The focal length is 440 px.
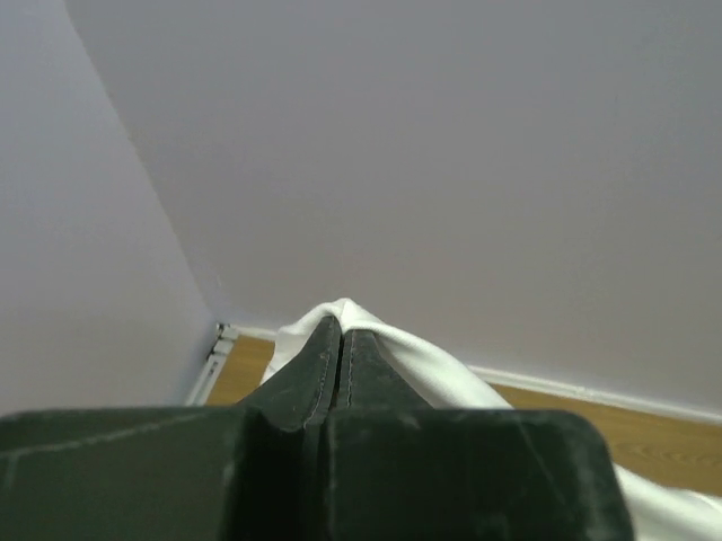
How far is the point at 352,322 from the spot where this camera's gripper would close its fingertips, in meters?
0.015

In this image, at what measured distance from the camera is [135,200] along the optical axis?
0.539 m

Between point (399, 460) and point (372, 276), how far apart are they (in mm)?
578

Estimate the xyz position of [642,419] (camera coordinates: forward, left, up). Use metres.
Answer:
(0.654, -0.417, -0.214)

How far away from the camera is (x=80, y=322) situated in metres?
0.486

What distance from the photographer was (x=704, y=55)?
1.100 ft

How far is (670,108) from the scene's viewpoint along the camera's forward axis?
36.8 centimetres

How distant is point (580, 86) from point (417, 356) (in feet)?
1.081

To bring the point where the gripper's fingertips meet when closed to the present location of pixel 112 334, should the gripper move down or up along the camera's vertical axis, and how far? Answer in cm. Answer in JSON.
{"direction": "down", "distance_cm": 5.4}

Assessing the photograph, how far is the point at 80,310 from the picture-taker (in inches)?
19.01

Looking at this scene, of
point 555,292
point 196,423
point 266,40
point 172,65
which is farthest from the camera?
point 555,292

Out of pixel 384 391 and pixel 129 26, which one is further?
pixel 129 26

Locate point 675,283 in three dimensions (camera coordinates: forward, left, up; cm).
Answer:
(50.2, -35.8, -0.8)

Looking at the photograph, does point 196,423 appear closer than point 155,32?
Yes

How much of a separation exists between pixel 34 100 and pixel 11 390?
27.0 cm

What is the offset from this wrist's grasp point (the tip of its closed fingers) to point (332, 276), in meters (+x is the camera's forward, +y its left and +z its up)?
(0.479, 0.039, 0.017)

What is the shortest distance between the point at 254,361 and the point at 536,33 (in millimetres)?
596

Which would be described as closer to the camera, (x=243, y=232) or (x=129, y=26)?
(x=129, y=26)

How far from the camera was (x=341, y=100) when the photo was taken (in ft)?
1.394

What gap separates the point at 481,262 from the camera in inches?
21.42

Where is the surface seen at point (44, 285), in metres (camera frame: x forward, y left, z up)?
(0.431, 0.316, -0.009)

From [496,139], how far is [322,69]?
0.581ft

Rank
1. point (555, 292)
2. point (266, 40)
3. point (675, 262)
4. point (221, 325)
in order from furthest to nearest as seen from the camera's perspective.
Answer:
point (221, 325), point (555, 292), point (675, 262), point (266, 40)

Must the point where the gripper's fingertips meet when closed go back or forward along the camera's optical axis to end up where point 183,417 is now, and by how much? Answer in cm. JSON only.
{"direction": "back", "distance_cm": 11.6}

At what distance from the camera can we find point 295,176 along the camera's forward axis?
20.01 inches

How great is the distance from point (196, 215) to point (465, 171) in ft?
1.181

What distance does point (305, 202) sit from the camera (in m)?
0.535
